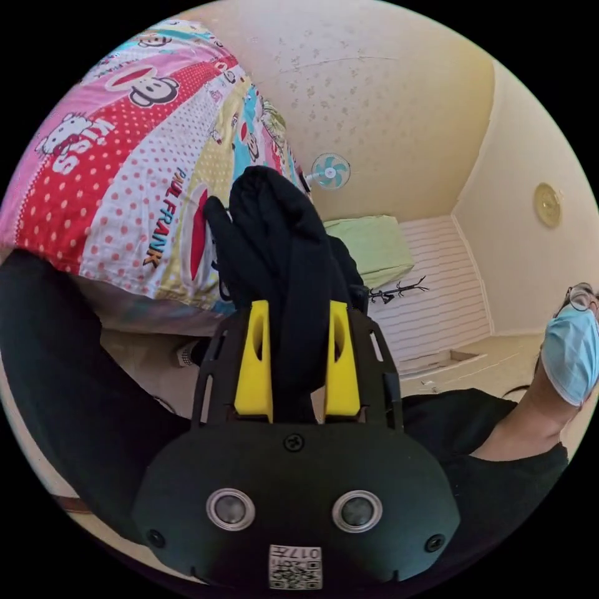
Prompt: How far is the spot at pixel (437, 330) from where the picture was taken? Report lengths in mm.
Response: 2128 millimeters

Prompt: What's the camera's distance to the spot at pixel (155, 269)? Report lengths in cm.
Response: 17.8 centimeters

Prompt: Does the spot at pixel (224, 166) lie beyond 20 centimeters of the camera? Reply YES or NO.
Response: YES

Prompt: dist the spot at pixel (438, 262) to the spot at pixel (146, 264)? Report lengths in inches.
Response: 119.7 inches

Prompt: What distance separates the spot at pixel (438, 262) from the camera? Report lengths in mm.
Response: 2137 millimeters

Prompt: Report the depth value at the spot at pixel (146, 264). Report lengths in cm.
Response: 16.2 centimeters

